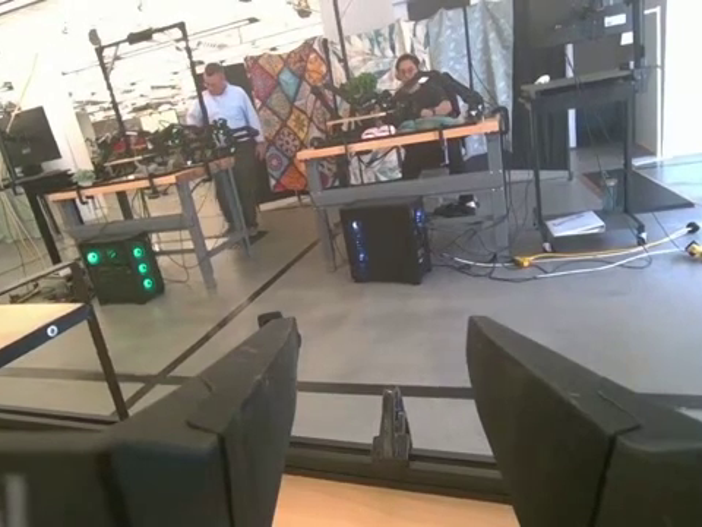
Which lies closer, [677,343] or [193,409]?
[193,409]

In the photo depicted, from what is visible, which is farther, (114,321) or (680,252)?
(114,321)

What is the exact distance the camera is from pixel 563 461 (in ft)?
0.23

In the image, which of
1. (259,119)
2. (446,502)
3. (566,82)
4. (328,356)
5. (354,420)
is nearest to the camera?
(446,502)

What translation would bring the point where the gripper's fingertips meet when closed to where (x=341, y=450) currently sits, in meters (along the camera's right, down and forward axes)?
(-0.016, 0.122, 0.247)

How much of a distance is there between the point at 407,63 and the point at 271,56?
1070 mm

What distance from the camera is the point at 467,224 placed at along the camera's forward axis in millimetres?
3113

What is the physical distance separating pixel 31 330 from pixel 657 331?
220.4 cm

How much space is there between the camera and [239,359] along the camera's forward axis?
80 mm

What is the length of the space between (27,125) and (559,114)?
3.63 metres

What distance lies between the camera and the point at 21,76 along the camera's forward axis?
3.36 meters

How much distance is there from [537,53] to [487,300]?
4.899 feet

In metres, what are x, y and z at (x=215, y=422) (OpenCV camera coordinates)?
(-0.017, 0.020, 0.061)

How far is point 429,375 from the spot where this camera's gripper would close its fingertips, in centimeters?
195.7

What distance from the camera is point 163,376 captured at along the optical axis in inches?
93.08

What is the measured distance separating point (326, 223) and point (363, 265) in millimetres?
506

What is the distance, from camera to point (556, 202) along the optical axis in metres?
3.41

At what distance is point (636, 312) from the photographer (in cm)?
212.2

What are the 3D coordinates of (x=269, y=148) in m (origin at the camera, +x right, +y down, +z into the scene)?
(-0.648, -0.914, 3.769)

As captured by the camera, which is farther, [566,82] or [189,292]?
[189,292]

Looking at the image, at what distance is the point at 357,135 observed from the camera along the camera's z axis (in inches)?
121.59

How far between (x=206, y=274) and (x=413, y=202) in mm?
1592

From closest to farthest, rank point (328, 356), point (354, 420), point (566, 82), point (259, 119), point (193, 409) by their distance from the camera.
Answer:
point (193, 409) < point (354, 420) < point (328, 356) < point (566, 82) < point (259, 119)

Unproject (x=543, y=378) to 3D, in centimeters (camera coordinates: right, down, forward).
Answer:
(3.0, 1.8, 7.6)

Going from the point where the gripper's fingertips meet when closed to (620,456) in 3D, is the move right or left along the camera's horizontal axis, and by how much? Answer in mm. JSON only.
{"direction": "right", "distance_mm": 25}

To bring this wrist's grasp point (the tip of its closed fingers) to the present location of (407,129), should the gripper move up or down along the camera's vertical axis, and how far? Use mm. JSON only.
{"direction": "up", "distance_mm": 843}

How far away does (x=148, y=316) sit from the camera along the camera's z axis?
3124 millimetres
